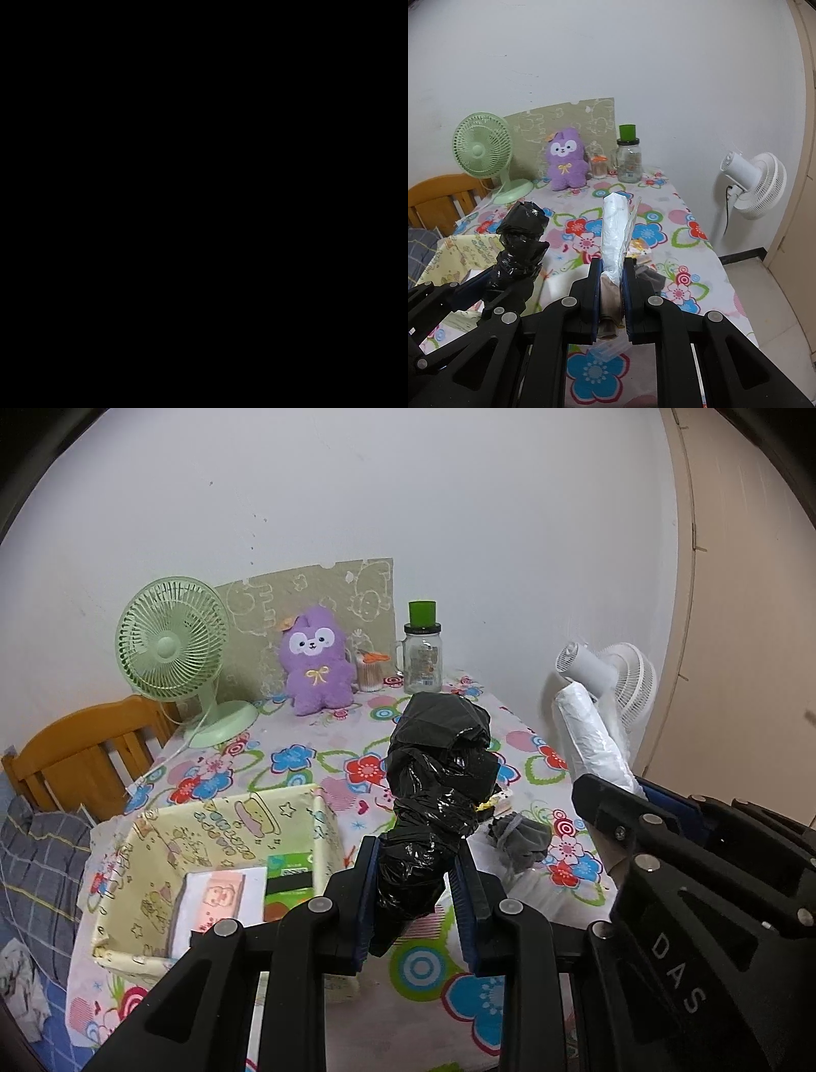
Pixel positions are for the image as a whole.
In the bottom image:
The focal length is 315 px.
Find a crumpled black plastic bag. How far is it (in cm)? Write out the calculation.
Location: (438, 776)
Edge pixels: (430, 913), (447, 694)
Size in the image = sqrt((447 - 430)^2 + (913 - 694)^2) = 220 px
Real size: about 8.2 cm
Depth = focal length * real size / size in the image = 315 * 8.2 / 220 = 11.7 cm
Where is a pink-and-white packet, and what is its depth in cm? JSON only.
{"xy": [217, 901], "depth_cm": 23.3}
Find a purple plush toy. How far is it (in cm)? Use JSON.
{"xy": [316, 663], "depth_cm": 54.6}
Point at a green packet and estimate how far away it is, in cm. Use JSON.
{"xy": [288, 878], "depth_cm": 24.3}
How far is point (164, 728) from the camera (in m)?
0.571
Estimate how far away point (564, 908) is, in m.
0.240
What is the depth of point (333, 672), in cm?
56.0
